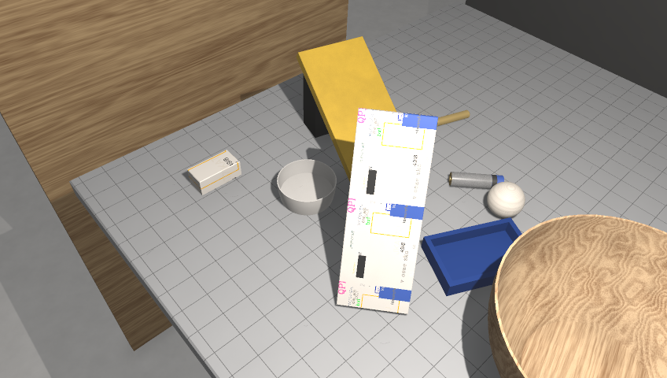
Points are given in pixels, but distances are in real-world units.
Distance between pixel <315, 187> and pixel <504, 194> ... 22cm
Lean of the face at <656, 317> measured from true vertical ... 37 degrees
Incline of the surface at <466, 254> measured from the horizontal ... 0 degrees
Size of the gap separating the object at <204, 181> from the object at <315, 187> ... 5cm
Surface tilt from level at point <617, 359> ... 0 degrees
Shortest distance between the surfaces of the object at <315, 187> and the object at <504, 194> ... 18cm
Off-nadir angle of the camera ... 44 degrees
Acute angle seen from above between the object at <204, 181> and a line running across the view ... 41 degrees
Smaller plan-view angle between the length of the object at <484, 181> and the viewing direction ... 88 degrees
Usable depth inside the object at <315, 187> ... 2cm
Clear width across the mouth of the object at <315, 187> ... 7cm
